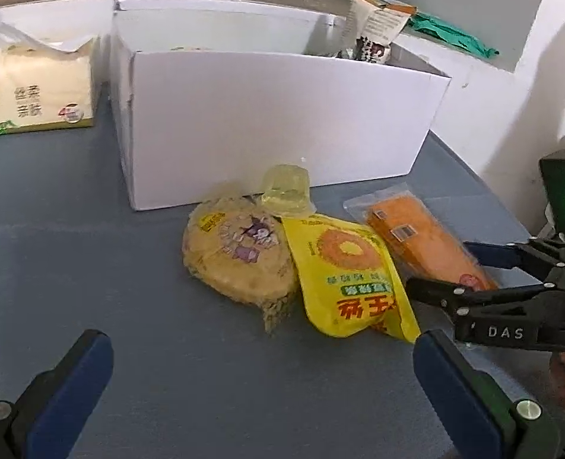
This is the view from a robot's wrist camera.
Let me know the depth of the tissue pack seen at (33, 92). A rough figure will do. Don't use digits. twenty-seven centimetres
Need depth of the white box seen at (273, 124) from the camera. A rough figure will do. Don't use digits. twenty-five centimetres
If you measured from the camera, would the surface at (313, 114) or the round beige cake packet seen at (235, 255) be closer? the round beige cake packet seen at (235, 255)
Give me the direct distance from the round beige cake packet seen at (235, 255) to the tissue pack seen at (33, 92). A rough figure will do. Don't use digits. twenty-five centimetres
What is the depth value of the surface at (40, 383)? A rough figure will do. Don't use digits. seven centimetres
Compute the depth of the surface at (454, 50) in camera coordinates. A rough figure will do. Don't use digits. fifty-five centimetres
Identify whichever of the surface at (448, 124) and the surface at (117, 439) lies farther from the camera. the surface at (448, 124)
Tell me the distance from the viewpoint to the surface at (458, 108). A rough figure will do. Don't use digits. sixty-four centimetres
